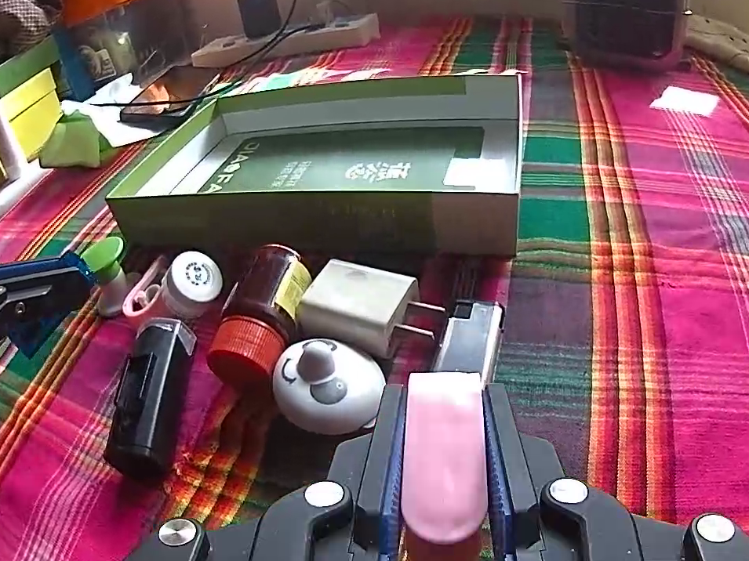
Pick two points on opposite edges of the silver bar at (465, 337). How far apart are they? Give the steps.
Actual size ≈ 2.1 cm
Endpoints: (444, 332), (499, 346)
Apparent size = √((499 - 444)² + (346 - 332)²) = 57 px
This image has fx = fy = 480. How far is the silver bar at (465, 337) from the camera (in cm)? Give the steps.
Distance = focal length × actual size / apparent size = 480 × 2.1 / 57 = 17.7 cm
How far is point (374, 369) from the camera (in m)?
0.174
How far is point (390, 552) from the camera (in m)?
0.068
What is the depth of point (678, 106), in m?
0.349
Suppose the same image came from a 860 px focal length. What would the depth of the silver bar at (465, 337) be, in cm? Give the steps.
Distance = focal length × actual size / apparent size = 860 × 2.1 / 57 = 31.7 cm
